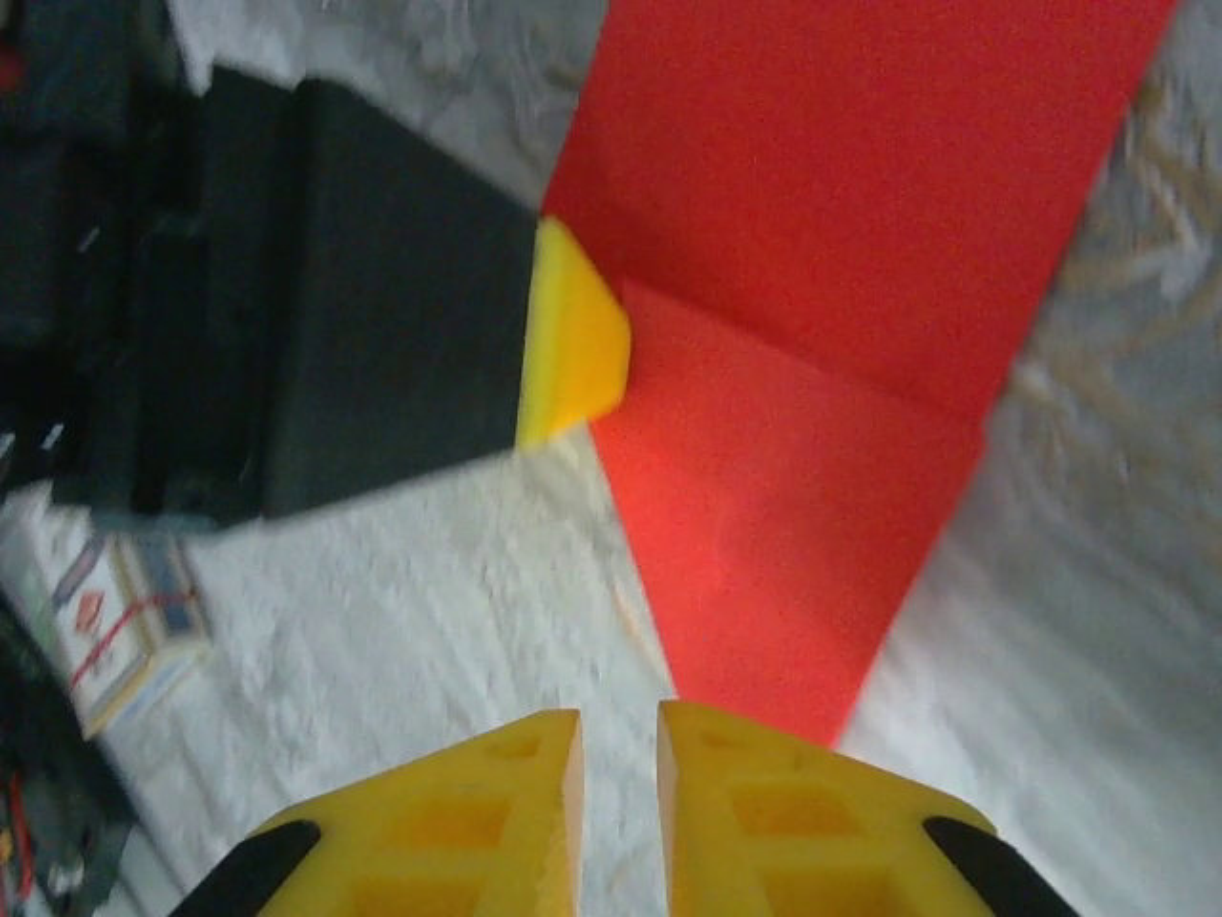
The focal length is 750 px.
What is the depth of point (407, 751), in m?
0.192
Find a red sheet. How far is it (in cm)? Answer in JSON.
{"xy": [850, 176], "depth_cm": 12.7}
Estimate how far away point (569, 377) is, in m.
0.120
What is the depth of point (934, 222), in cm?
12.0
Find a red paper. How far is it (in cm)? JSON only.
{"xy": [783, 505], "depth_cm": 13.5}
